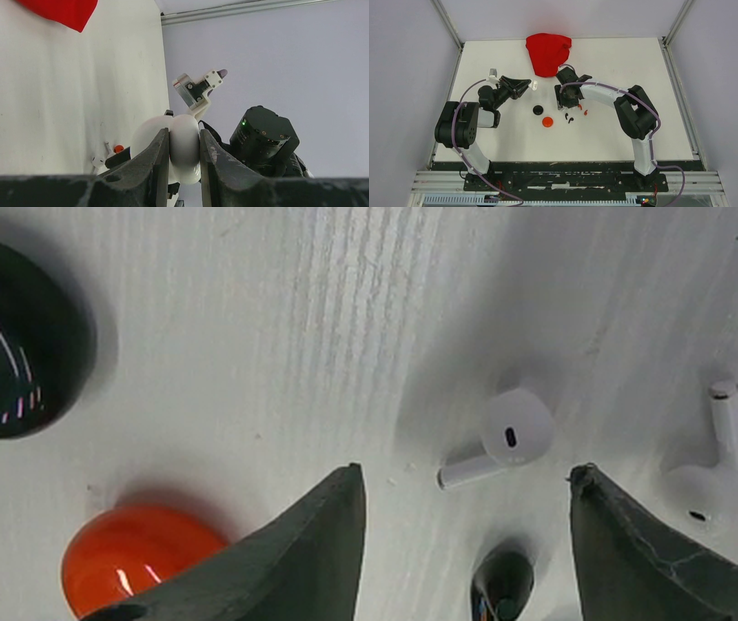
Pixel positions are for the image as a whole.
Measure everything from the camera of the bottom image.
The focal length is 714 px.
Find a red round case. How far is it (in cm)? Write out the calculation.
Location: (139, 550)
Edges: (64, 581), (193, 517)
Apparent span = √((193 - 64)² + (581 - 517)²) = 144 px
Real span ≈ 3.8 cm
Depth = focal length × real span / apparent span = 714 × 3.8 / 144 = 18.8 cm
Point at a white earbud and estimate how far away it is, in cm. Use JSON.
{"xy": [509, 432], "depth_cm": 15.3}
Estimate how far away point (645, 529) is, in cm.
10.6
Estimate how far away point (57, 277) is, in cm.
16.1
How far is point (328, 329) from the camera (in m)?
0.154
